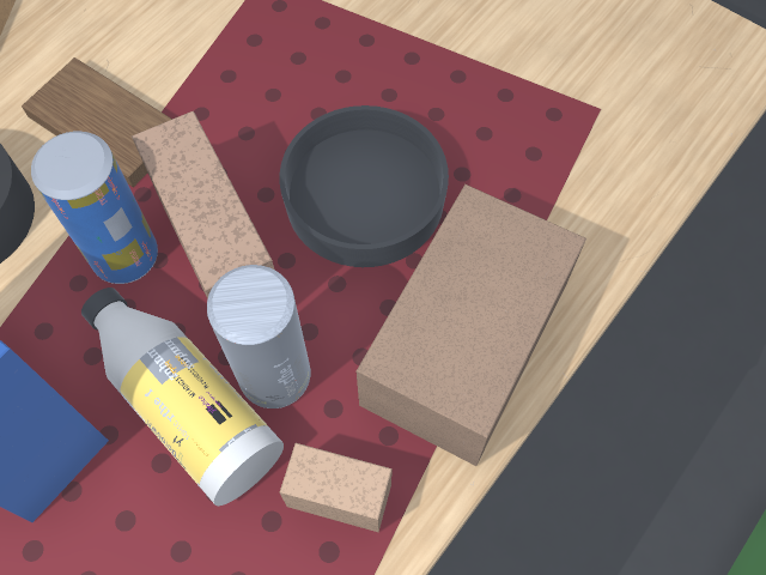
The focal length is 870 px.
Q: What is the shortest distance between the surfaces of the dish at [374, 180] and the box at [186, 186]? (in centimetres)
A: 3.5cm.
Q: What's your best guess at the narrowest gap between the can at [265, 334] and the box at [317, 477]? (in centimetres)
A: 4.1cm.
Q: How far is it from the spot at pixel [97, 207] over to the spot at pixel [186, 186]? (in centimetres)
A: 6.2cm.
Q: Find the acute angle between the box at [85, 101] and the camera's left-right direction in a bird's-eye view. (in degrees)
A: 36°.
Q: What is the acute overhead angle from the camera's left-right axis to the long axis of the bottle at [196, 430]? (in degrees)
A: 47°.
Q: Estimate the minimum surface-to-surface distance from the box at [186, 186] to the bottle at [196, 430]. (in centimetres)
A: 2.3cm.
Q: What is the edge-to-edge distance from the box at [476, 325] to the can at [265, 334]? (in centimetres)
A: 4.0cm.
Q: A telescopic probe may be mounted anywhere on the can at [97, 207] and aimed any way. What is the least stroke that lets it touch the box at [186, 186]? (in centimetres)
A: 1.7cm.
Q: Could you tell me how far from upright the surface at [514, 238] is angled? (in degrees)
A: 90°.
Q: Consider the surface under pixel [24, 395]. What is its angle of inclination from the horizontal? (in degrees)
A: 90°.
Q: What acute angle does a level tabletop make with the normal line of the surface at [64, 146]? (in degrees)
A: 90°.
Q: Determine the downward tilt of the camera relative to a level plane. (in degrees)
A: 65°.
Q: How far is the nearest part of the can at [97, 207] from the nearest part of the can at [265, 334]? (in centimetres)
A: 10.6cm.
